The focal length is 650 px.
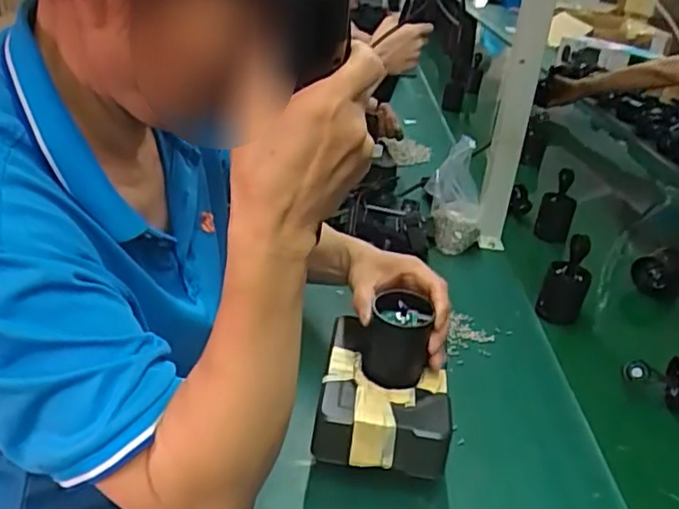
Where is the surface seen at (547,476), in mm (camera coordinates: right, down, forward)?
(197, 210, 614)

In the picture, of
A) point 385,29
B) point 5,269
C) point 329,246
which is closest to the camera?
point 5,269

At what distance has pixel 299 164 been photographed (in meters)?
0.364

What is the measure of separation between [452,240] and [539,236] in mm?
217

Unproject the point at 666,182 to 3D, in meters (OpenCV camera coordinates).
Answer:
(0.895, -0.198, 1.777)

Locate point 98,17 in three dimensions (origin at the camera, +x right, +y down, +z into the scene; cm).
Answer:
(-15.4, -15.1, 41.4)

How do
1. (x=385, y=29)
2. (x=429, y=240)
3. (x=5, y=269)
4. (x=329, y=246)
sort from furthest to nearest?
(x=385, y=29) > (x=429, y=240) > (x=329, y=246) > (x=5, y=269)

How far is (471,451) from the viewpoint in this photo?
63.0cm

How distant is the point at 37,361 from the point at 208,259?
283 mm

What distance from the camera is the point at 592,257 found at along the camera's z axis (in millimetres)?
2167

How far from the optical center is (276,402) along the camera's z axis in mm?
409

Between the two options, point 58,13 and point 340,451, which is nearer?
point 58,13

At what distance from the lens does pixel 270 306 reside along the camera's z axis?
38.0 centimetres

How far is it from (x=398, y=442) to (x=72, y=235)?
30.0cm

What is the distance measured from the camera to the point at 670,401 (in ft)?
2.354

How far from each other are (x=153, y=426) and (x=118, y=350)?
5.4 cm

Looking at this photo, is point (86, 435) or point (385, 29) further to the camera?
point (385, 29)

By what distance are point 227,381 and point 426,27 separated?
100.2 cm

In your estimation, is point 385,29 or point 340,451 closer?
point 340,451

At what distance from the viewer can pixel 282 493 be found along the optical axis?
544 mm

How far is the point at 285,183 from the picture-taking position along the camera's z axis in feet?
1.205

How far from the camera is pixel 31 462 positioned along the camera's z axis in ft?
1.388

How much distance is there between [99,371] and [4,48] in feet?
0.790
